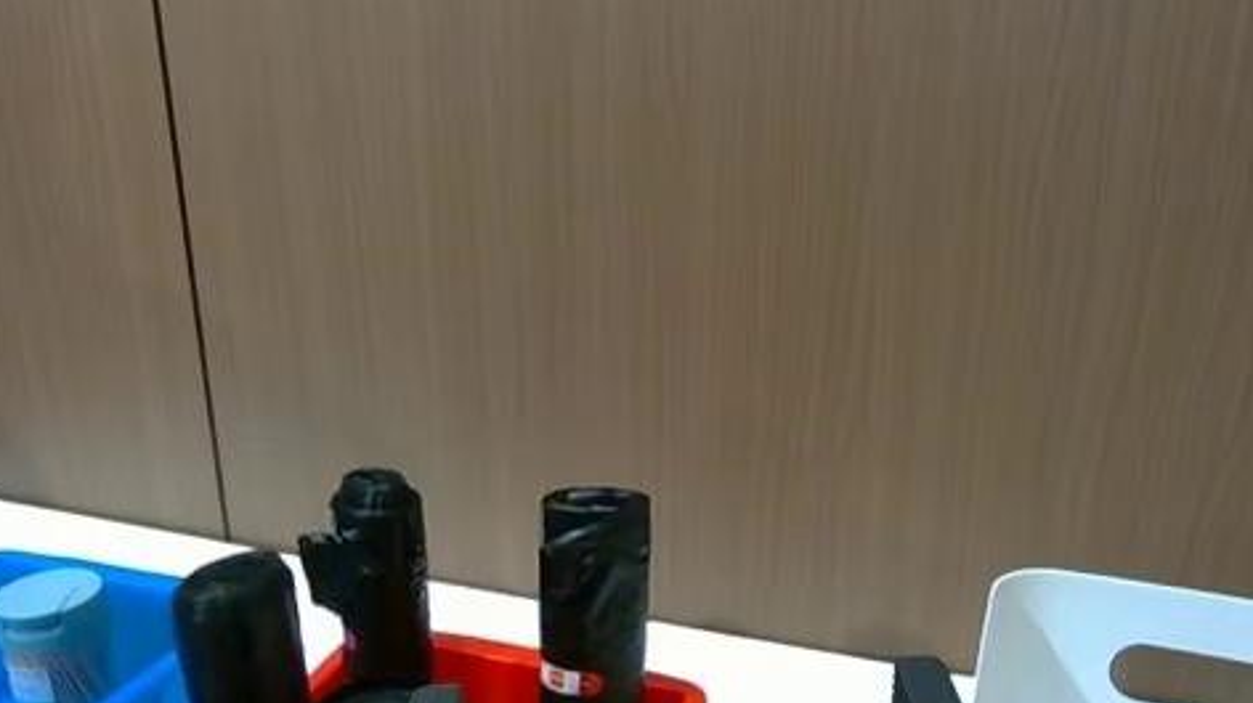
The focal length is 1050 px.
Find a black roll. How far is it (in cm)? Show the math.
Location: (593, 561)
Edge pixels: (542, 679), (641, 679)
Size in the image = 641 - 542 = 99 px
True size ≈ 4.1 cm
Distance = focal length · true size / size in the image = 1050 · 4.1 / 99 = 43.5 cm
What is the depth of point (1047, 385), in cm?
54.0
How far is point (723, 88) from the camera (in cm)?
54.6
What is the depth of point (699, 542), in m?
0.636
